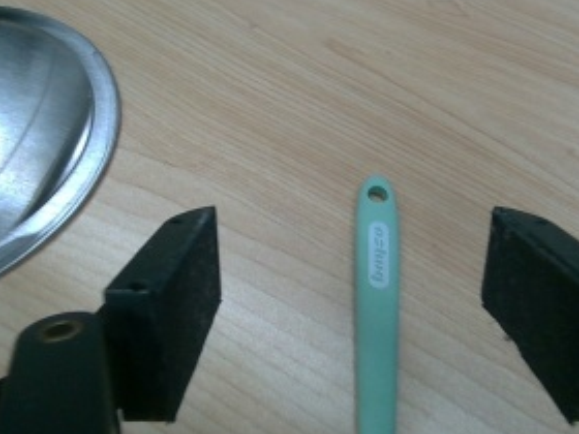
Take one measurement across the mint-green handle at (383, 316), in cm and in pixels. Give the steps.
Real size ≈ 1.3 cm
Endpoints: (356, 316), (398, 316)
Size in pixels = 398 - 356 = 42 px
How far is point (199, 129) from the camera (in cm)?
18.5
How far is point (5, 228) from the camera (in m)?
0.16
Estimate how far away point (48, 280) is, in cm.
15.1
